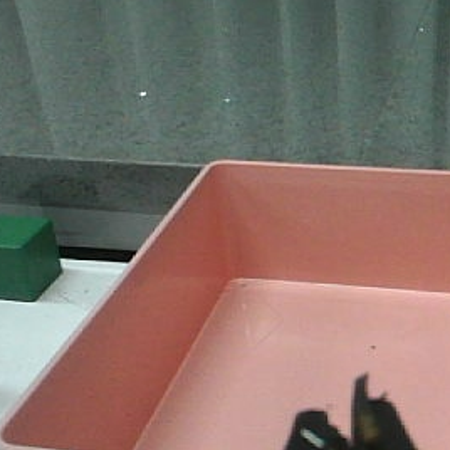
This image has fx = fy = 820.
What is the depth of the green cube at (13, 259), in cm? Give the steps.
True size ≈ 6.7 cm
Opposite edges: (13, 215), (13, 299)
Size in the image = 299 - 215 = 84 px
Distance = focal length · true size / size in the image = 820 · 6.7 / 84 = 65.4 cm
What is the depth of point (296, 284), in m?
0.648
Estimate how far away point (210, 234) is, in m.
0.608
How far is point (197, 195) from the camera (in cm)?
58.0
